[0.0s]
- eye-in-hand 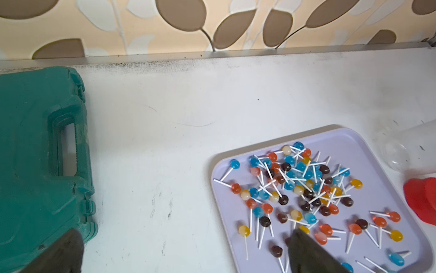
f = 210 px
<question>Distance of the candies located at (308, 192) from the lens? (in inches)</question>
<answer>~14.3 inches.</answer>
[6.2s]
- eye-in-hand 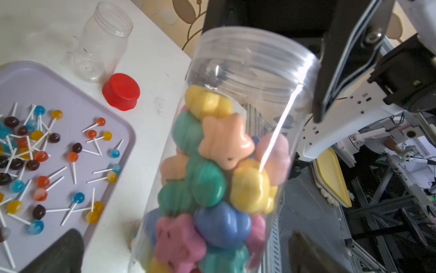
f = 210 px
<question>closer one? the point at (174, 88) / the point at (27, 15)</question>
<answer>The point at (27, 15).</answer>
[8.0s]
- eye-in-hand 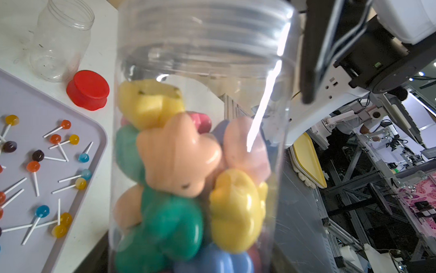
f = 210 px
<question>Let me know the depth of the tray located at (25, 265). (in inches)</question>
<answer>~8.2 inches.</answer>
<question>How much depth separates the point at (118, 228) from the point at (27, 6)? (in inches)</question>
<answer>~11.2 inches.</answer>
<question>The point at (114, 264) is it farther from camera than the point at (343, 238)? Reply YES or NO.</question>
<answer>NO.</answer>
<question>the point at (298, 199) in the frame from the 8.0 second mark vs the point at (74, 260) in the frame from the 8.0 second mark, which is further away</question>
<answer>The point at (298, 199) in the frame from the 8.0 second mark.</answer>
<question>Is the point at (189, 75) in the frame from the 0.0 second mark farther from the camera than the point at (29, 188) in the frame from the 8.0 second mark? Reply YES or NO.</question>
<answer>YES.</answer>
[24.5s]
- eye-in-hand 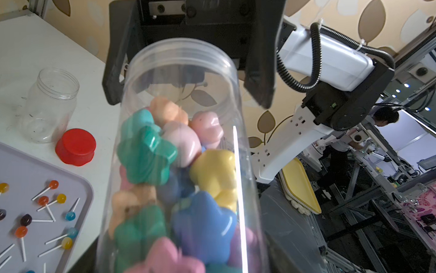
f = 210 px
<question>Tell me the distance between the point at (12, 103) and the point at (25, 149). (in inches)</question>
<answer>~4.2 inches.</answer>
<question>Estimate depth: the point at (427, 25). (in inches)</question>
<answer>~27.4 inches.</answer>
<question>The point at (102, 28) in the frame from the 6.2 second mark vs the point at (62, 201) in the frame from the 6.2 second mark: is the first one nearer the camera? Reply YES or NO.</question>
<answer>NO.</answer>
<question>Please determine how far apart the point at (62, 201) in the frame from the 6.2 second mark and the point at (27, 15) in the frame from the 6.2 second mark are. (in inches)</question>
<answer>~13.5 inches.</answer>
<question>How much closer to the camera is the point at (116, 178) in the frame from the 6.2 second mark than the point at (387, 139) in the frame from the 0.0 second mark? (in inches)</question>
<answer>5.9 inches.</answer>
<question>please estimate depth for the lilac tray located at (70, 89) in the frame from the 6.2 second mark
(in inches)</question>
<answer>~12.9 inches.</answer>
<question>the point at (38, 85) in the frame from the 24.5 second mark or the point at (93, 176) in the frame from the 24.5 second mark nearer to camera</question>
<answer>The point at (38, 85) in the frame from the 24.5 second mark.</answer>
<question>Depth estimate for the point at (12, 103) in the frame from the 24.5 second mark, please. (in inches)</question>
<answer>~13.9 inches.</answer>
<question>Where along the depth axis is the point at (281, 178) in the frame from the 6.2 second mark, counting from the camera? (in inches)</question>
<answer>~4.2 inches.</answer>
